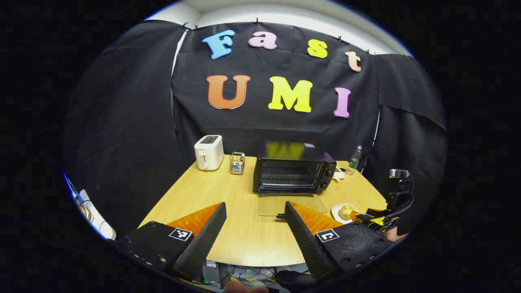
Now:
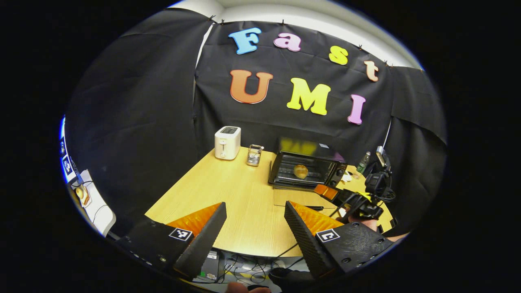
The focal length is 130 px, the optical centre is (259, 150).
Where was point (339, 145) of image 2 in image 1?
[328, 142]
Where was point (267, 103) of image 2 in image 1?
[247, 106]
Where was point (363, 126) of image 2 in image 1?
[351, 119]
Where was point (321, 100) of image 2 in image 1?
[304, 97]
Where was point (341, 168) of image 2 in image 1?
[330, 168]
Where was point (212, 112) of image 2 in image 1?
[192, 122]
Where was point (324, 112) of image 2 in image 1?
[308, 109]
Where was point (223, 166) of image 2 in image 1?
[207, 177]
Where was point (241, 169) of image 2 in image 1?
[226, 179]
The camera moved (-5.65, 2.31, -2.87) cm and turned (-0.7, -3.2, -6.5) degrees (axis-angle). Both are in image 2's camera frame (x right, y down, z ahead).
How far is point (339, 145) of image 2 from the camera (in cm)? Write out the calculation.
Match in image 1: (328, 142)
Lens distortion: too large to triangulate
Depth: about 95.7 cm
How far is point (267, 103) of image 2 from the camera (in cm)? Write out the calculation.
Match in image 1: (247, 106)
Lens distortion: too large to triangulate
Depth: about 90.8 cm
